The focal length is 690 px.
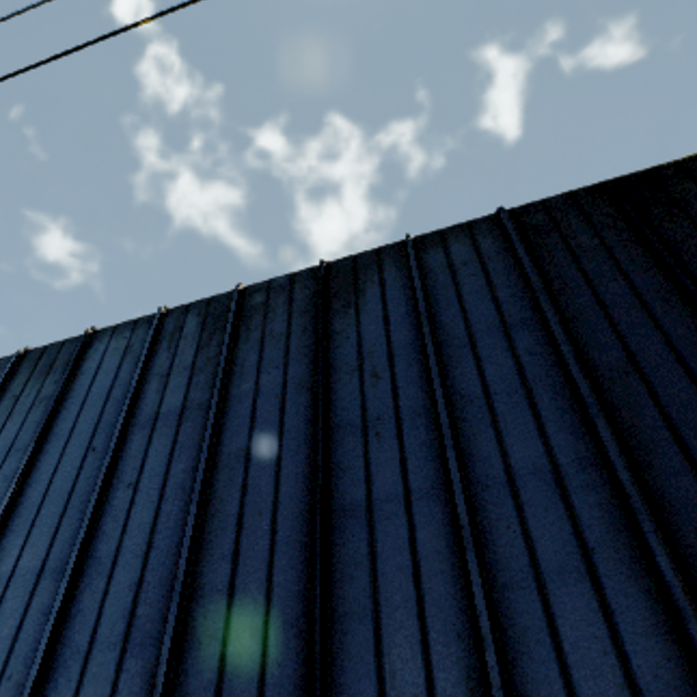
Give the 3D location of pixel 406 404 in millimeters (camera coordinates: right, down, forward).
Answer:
(632, 656, 8080)

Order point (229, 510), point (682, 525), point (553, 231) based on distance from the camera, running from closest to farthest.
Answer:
point (682, 525)
point (229, 510)
point (553, 231)

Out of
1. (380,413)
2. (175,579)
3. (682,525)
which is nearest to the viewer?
(682,525)

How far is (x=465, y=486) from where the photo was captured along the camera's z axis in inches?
273

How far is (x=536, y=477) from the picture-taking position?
22.3ft

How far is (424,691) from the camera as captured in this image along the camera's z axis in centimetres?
551

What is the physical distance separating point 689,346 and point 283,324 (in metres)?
5.20

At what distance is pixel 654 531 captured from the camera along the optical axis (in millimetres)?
6036

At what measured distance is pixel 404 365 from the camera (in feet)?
28.3

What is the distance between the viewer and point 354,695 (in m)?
5.63

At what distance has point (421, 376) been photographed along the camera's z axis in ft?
27.5

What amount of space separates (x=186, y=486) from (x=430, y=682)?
12.3 feet

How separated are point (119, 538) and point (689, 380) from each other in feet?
20.6

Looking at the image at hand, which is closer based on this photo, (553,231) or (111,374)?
(553,231)

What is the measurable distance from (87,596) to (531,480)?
4760 millimetres

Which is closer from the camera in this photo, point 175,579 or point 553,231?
point 175,579

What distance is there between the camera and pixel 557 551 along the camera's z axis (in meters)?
6.13

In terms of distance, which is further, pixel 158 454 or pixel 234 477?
pixel 158 454

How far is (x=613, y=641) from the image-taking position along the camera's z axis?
5435mm

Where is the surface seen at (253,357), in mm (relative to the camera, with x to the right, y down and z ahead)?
(-1389, 137, 9755)

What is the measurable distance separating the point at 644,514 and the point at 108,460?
6.15 meters

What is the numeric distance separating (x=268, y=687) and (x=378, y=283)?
592 centimetres

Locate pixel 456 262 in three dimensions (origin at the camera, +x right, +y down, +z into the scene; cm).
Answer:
(149, -122, 1007)
